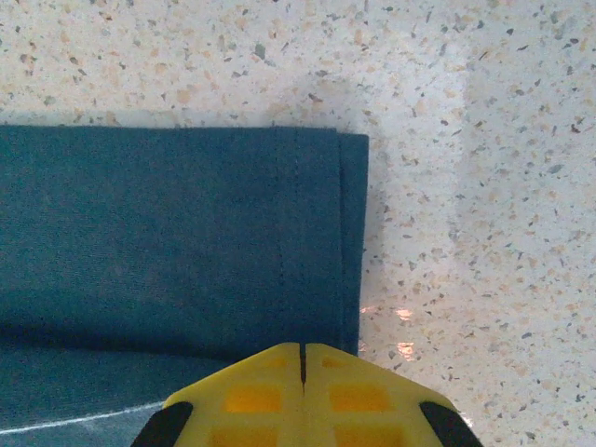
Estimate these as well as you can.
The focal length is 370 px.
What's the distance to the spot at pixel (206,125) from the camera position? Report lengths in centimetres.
That's 11.3 centimetres.
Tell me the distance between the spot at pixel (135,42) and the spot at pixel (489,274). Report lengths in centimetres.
The distance is about 13.5 centimetres.
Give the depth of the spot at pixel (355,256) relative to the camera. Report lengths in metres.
The camera is 0.118 metres from the spot at pixel (355,256).
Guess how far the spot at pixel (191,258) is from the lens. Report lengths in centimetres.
Its depth is about 11.8 centimetres.
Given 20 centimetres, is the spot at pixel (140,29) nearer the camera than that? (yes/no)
yes
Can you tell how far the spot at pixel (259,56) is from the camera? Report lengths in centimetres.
10.8 centimetres from the camera.
